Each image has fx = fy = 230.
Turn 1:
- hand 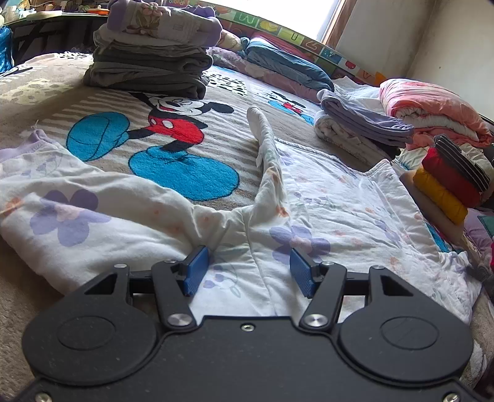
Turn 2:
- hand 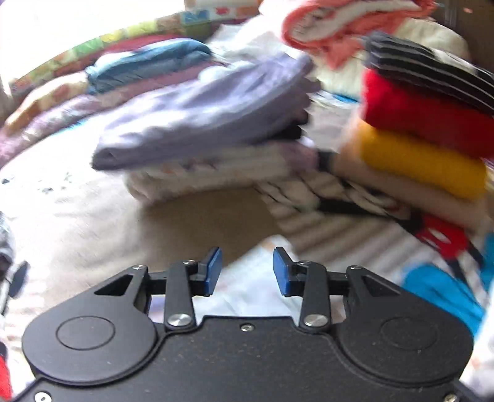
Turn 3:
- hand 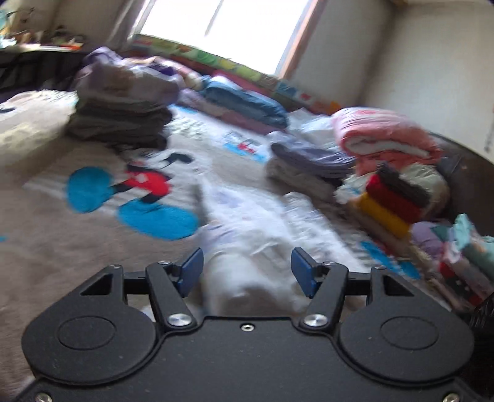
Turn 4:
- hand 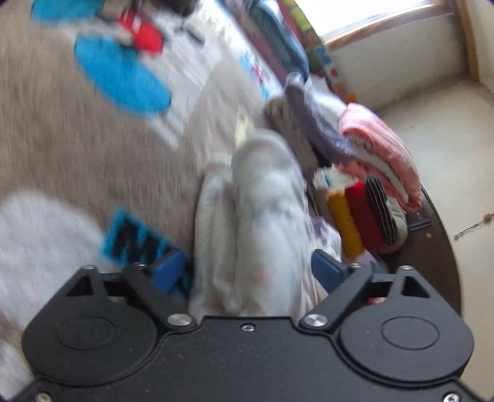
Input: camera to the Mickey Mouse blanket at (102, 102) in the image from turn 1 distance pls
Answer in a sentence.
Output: Measured from the camera, the Mickey Mouse blanket at (102, 102) in the image from turn 1 is 284mm away.
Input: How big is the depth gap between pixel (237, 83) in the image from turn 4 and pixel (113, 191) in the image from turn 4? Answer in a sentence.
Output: The camera's distance to pixel (237, 83) in the image from turn 4 is greater than its distance to pixel (113, 191) in the image from turn 4 by 298mm.
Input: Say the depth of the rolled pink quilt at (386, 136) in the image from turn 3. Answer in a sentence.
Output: The rolled pink quilt at (386, 136) in the image from turn 3 lies at roughly 940mm from the camera.
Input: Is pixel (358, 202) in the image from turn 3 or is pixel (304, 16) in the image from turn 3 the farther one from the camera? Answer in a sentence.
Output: Of pixel (358, 202) in the image from turn 3 and pixel (304, 16) in the image from turn 3, the camera is farther from pixel (304, 16) in the image from turn 3.
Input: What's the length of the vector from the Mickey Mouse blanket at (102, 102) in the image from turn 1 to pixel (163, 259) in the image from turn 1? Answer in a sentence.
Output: The Mickey Mouse blanket at (102, 102) in the image from turn 1 and pixel (163, 259) in the image from turn 1 are 308mm apart.
